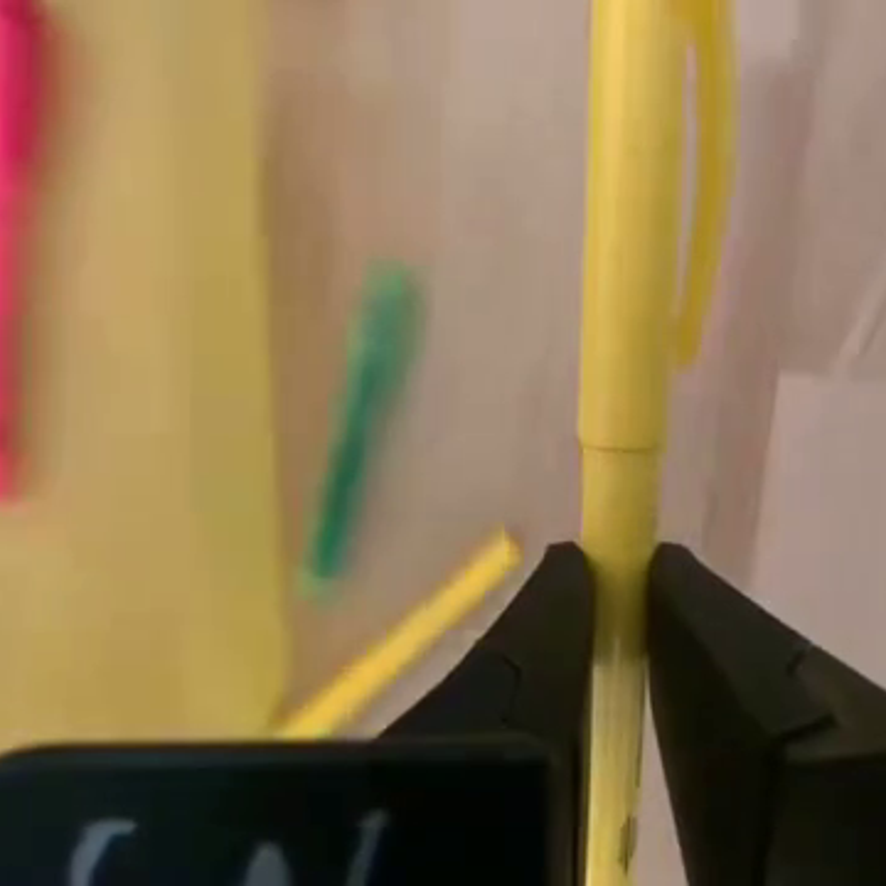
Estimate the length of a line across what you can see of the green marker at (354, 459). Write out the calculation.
Physical span: about 8.9 cm
Opposite edges: (322, 597), (401, 267)
Span in the image = sqrt((401 - 322)^2 + (597 - 267)^2) = 339 px
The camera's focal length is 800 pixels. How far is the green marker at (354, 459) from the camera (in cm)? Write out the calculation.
Depth = focal length * physical span / span in the image = 800 * 8.9 / 339 = 21.0 cm
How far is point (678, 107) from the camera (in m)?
0.090
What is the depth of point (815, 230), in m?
0.207
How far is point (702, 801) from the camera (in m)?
0.076
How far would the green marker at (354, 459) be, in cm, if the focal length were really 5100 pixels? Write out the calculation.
Depth = focal length * physical span / span in the image = 5100 * 8.9 / 339 = 133.9 cm
